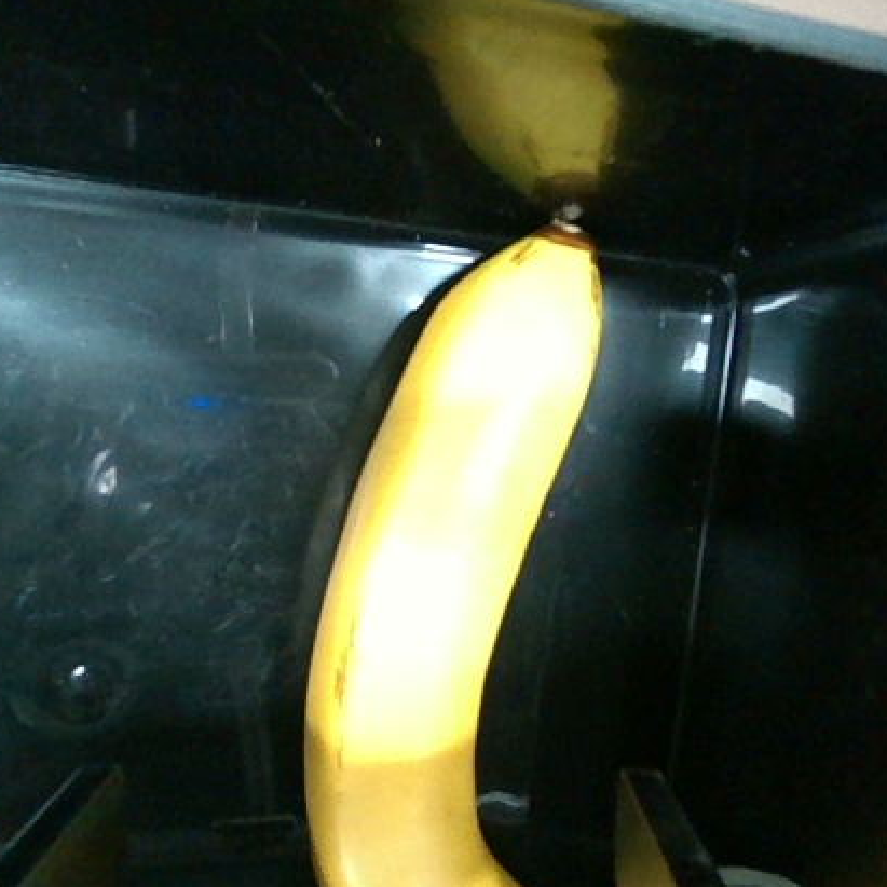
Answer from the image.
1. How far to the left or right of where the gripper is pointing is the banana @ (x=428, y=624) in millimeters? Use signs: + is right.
11
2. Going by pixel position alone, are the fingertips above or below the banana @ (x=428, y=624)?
below
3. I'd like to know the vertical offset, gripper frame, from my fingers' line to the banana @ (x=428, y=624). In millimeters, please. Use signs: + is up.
38
